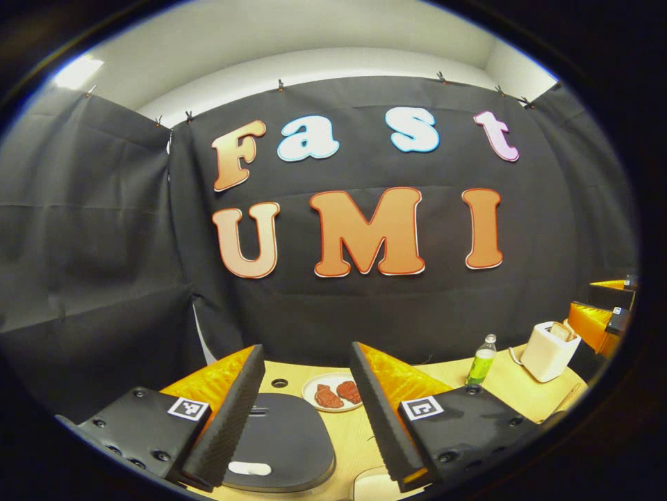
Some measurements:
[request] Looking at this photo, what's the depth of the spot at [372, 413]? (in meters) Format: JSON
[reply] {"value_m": 0.080}
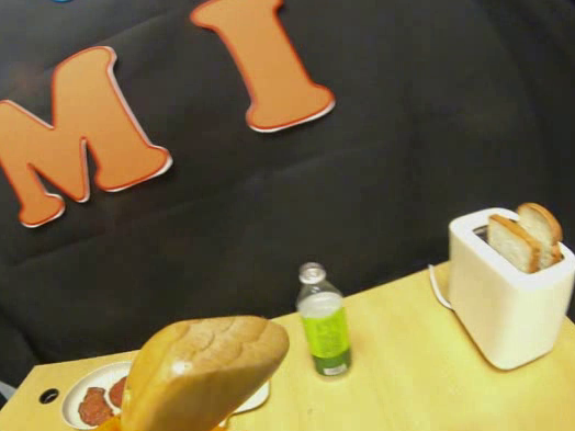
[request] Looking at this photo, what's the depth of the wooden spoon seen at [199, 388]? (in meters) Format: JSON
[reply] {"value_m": 0.073}
